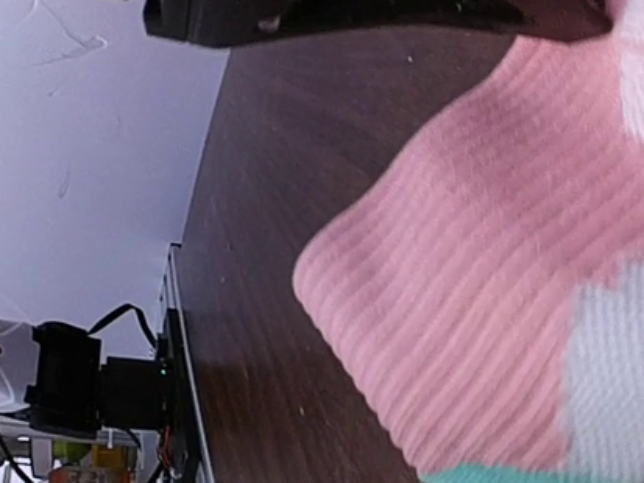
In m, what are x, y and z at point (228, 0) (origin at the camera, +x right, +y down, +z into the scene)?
(-0.014, -0.037, 0.074)

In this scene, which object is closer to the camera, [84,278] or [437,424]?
[437,424]

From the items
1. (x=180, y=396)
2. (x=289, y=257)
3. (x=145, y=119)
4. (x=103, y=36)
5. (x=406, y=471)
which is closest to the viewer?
(x=406, y=471)

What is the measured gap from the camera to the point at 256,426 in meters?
0.25

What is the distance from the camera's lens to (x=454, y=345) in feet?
0.28

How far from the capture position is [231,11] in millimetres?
80

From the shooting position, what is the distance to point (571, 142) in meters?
0.09

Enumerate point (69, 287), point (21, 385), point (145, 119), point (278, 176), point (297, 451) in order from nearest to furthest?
point (297, 451) → point (278, 176) → point (21, 385) → point (145, 119) → point (69, 287)

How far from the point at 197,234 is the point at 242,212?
0.15m

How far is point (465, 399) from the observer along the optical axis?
8.2cm

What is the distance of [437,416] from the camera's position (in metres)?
0.09

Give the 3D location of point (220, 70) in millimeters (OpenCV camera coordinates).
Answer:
(-108, -181, 537)

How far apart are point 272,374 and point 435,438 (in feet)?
0.53

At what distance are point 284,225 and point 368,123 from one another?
8.3cm

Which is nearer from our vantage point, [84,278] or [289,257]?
[289,257]

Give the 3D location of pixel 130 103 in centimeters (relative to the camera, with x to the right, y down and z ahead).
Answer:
(-20.4, -14.8, 52.8)

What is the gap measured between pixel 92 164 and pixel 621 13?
1.827 feet

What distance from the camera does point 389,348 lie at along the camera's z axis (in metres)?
0.10

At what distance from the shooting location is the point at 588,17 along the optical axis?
84 millimetres

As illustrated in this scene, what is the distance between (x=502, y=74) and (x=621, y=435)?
0.08 m

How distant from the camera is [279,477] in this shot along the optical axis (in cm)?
21.4

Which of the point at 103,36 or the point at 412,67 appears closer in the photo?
the point at 412,67

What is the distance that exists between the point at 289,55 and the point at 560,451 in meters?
0.27
